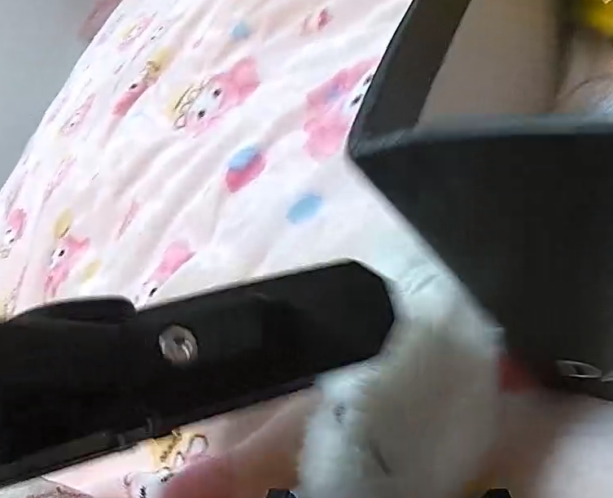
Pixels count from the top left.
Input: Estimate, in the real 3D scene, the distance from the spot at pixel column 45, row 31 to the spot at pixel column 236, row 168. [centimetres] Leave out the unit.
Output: 226.9
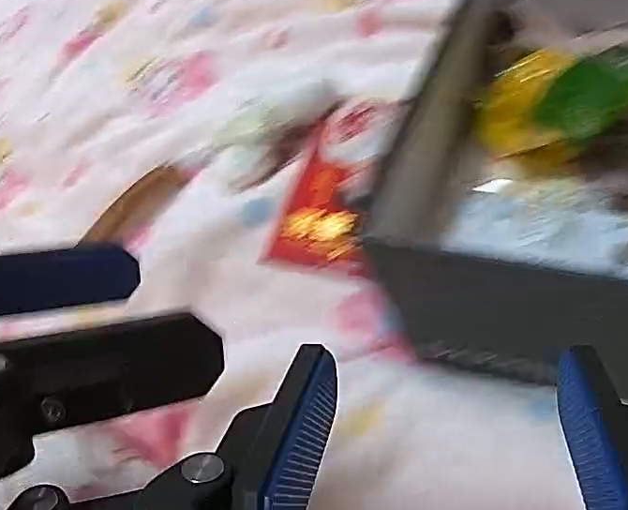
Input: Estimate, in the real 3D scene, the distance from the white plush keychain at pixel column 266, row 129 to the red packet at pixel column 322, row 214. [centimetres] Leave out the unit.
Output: 7.8
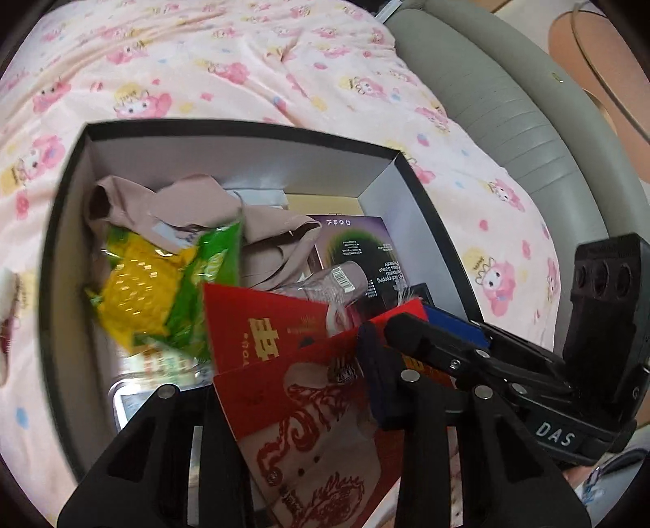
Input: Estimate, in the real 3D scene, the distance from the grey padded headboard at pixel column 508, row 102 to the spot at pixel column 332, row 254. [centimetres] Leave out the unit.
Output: 74.1
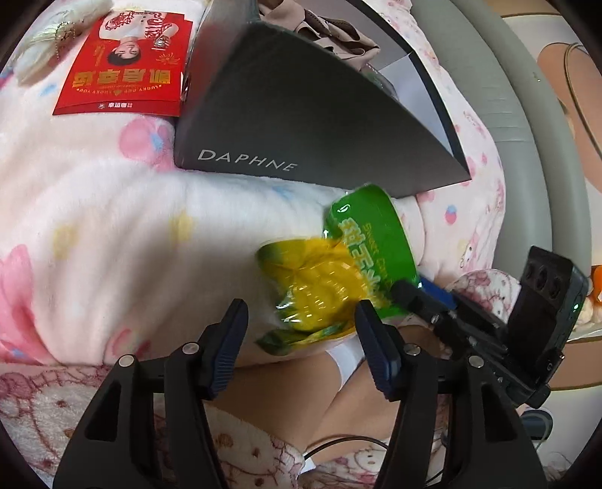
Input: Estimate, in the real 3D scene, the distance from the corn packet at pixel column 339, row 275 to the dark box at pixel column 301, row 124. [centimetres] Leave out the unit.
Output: 8.8
